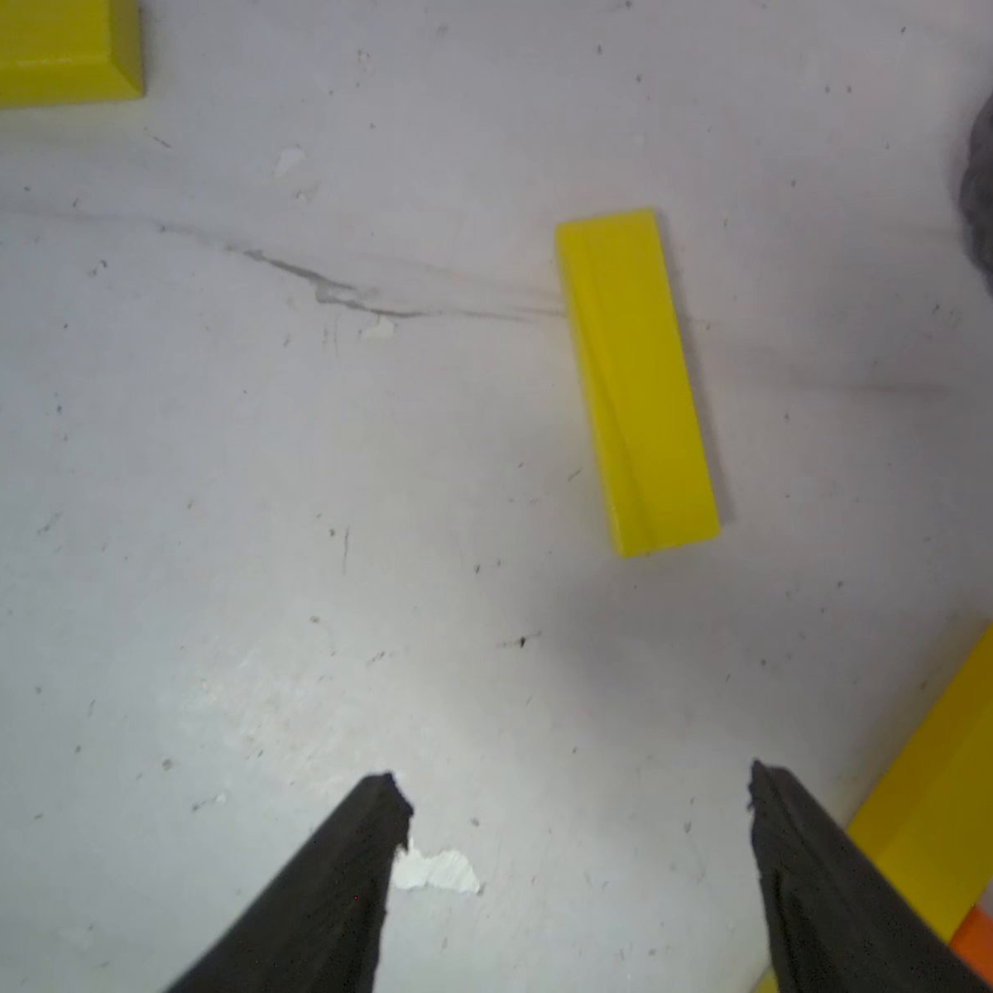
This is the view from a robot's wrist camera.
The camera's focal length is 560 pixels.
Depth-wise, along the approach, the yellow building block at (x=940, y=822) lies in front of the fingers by 3.6 centimeters.
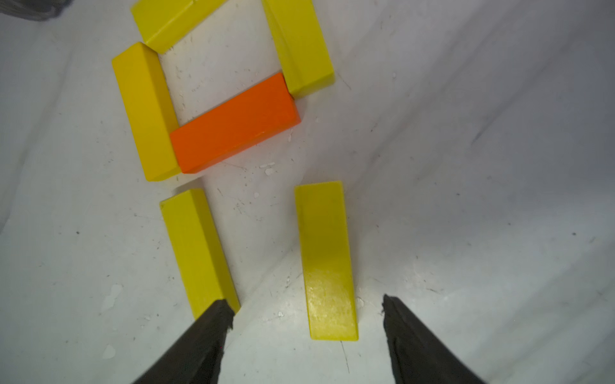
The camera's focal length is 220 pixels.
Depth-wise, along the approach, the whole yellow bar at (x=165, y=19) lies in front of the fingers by 11.9 centimeters.
